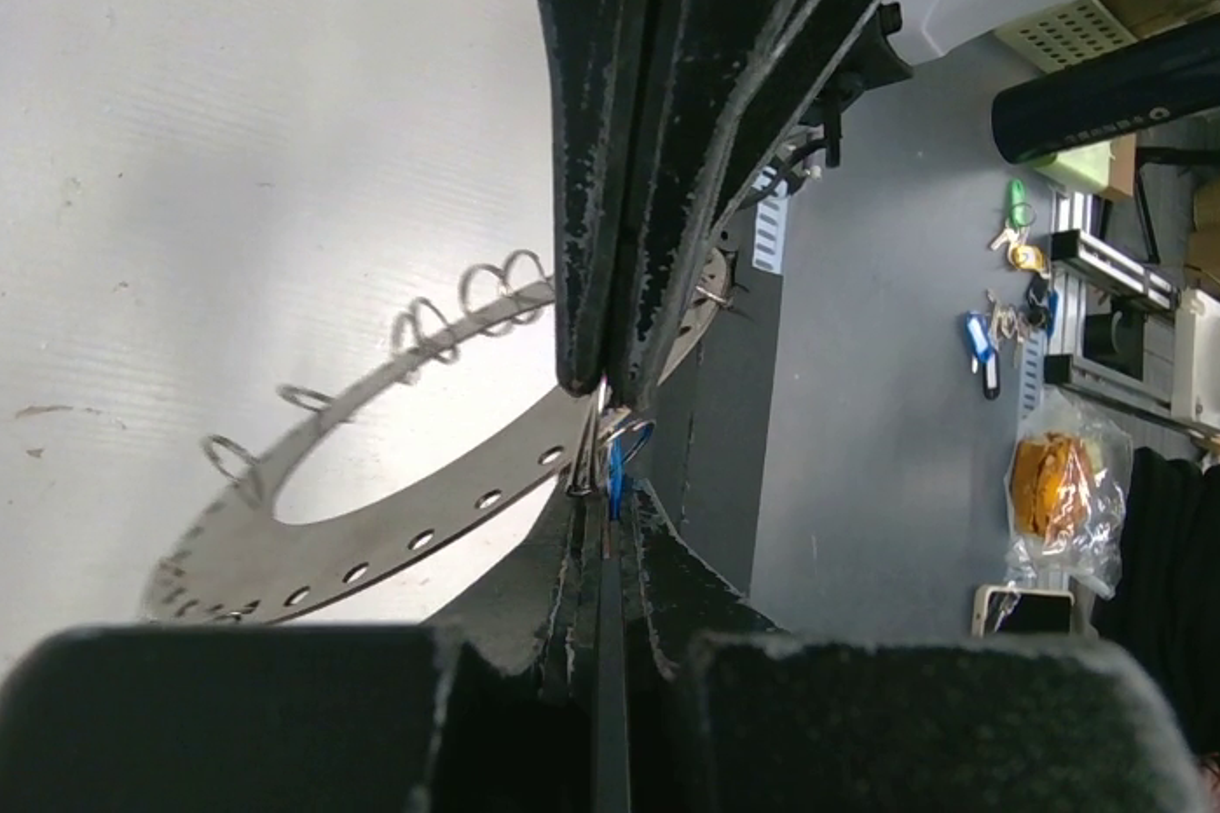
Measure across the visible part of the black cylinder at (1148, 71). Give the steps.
Physical size ≈ 6.6 cm
Opposite edges: (1139, 43), (1165, 120)
Apparent size = √((1165 − 1139)² + (120 − 43)²) = 81 px
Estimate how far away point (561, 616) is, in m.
0.080
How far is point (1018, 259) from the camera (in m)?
0.712
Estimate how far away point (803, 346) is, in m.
0.542
